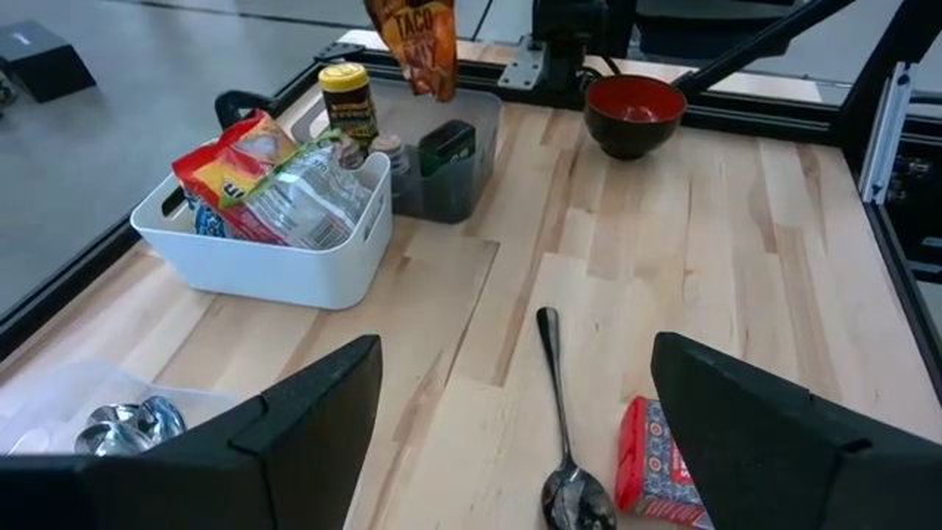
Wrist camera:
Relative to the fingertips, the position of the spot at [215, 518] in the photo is lower.
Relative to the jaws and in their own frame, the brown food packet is 6.5 centimeters to the left, 11.7 centimeters up and 37.2 centimeters forward.
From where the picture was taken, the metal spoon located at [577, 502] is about 30.1 centimeters away.
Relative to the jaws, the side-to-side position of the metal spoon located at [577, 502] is 5.4 centimeters to the right.
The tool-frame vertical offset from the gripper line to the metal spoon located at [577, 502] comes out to 18.7 centimeters down.
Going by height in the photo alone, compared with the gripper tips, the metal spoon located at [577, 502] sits lower.
